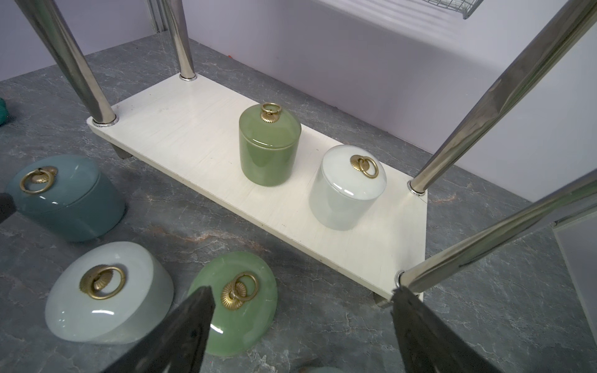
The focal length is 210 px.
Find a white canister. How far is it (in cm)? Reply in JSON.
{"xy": [110, 296], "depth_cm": 17.1}
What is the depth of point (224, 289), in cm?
18.3
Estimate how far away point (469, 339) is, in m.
0.290
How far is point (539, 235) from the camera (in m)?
0.437
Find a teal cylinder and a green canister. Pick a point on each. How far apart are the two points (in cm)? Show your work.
Teal cylinder: at (77, 209), depth ~ 22.9 cm
Green canister: at (268, 125), depth ~ 24.0 cm
Offset in the image plane ~ 22.6 cm
Depth offset = 24.0 - 22.9 = 1.1 cm
Distance = sqrt(offset in the image plane**2 + depth offset**2) = sqrt(22.6**2 + 1.1**2) = 22.6 cm
